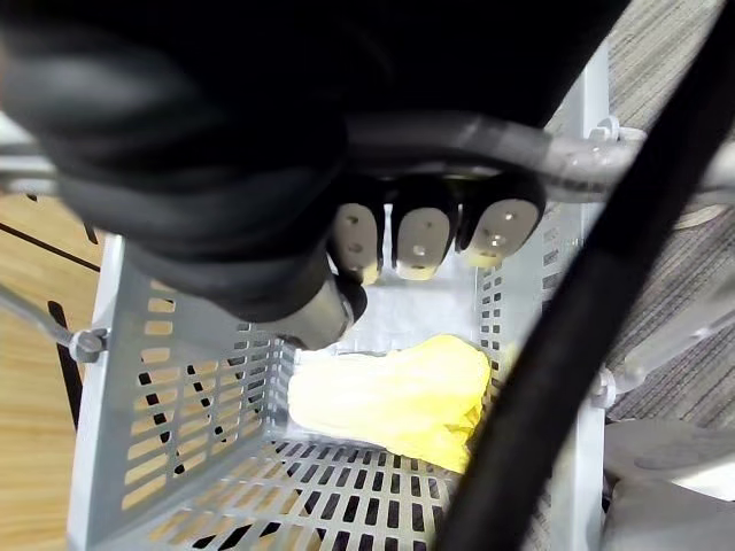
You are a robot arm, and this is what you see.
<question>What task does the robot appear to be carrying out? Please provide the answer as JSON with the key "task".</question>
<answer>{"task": "reaching into a container to pick up or put down a soft yellow item"}</answer>
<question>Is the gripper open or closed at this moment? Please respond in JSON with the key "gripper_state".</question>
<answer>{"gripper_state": "open"}</answer>
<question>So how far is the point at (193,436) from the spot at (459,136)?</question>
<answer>284 mm.</answer>
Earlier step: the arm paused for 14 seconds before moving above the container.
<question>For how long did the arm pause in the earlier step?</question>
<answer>The arm paused for 14 seconds.</answer>
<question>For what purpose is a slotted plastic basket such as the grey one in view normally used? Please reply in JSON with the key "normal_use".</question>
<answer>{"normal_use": "holding and carrying items such as laundry or other household goods"}</answer>
